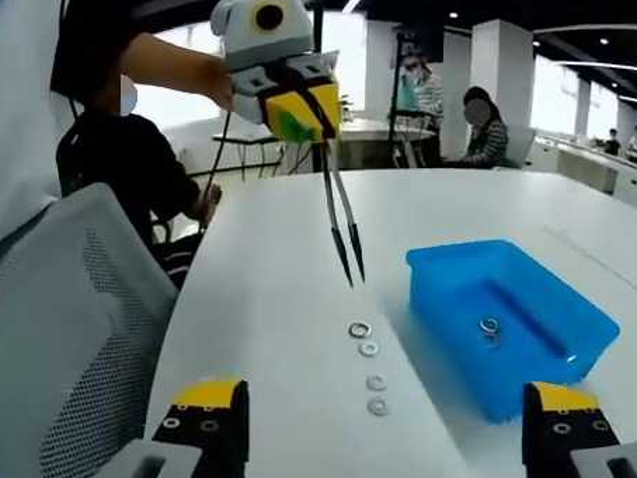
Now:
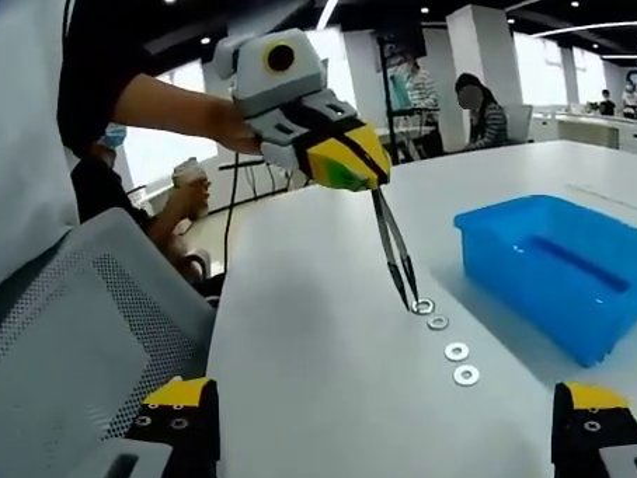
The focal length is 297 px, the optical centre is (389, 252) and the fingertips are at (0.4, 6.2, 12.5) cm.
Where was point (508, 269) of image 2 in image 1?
[447, 314]
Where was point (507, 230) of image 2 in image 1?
[457, 272]
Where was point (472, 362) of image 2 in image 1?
[388, 394]
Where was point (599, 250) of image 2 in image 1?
[545, 309]
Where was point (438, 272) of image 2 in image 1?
[385, 297]
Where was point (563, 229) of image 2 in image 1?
[515, 279]
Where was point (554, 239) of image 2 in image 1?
[507, 286]
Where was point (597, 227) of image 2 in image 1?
[546, 286]
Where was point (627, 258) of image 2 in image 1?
[569, 325]
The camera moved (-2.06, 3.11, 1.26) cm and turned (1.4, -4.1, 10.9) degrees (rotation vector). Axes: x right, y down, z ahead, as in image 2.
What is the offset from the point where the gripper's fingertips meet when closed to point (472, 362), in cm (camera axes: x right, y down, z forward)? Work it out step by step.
Same point in image 1: (388, 394)
Lens distortion: too large to triangulate
Depth ~ 17.4 cm
Right of the camera ~ 5.3 cm
Down from the camera ~ 6.9 cm
From the fingertips = (right, down, depth) - fingertips = (5.3, 6.9, 17.4) - (0.4, 6.2, 12.5) = (4.9, 0.7, 4.9) cm
Is that point where the fingertips would close? no
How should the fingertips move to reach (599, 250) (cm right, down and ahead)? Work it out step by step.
Same point in image 1: (545, 309)
Lens distortion: too large to triangulate
Depth ~ 22.3 cm
Right of the camera ~ 19.4 cm
Down from the camera ~ -0.2 cm
From the fingertips = (right, down, depth) - fingertips = (19.4, -0.2, 22.3) - (0.4, 6.2, 12.5) = (19.0, -6.4, 9.8) cm
Is that point where the fingertips would close? no
